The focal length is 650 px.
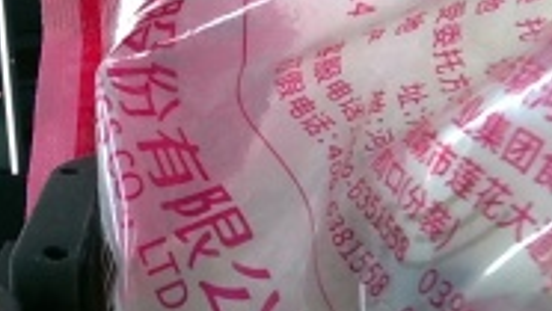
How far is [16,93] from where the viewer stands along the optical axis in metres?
1.432

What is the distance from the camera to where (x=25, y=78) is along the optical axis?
56.58 inches

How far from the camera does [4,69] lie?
142.6 centimetres

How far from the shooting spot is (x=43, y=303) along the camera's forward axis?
0.264 ft

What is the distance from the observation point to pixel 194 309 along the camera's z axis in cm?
9.4
